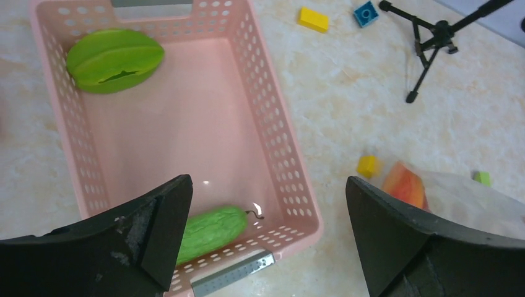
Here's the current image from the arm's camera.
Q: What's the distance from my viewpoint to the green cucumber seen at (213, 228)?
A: 28.4 centimetres
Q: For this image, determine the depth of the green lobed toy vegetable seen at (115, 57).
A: 27.4 centimetres
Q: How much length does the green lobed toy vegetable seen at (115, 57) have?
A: 9.4 centimetres
